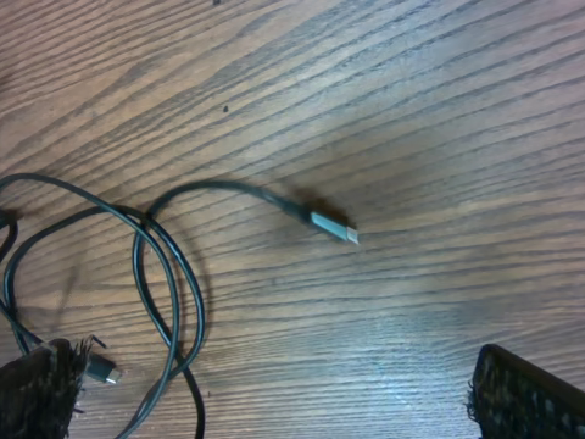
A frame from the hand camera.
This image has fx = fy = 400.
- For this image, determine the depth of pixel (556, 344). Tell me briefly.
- From the lens, pixel (556, 344) is about 20.8 centimeters away.
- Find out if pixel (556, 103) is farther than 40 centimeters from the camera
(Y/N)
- N
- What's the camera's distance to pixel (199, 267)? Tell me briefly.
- Looking through the camera, pixel (199, 267) is about 24.0 centimeters away.
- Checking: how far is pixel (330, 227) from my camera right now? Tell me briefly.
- The distance from the camera to pixel (330, 227) is 21.6 centimeters.
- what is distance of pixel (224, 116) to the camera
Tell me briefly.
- The image puts pixel (224, 116) at a depth of 21.7 centimeters.
